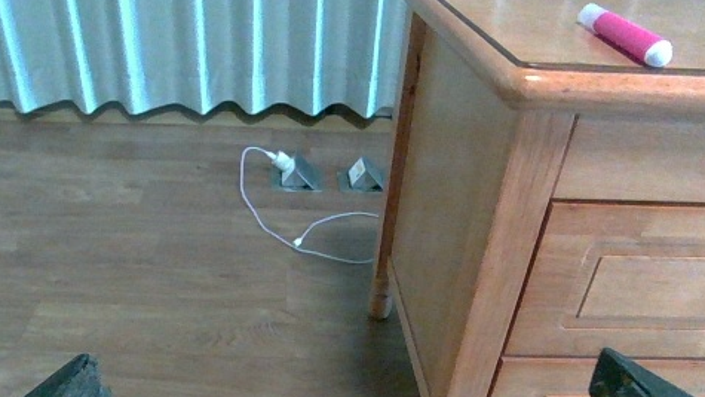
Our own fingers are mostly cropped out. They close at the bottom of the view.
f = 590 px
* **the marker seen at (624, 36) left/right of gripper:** Right
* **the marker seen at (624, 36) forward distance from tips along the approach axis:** 337 millimeters
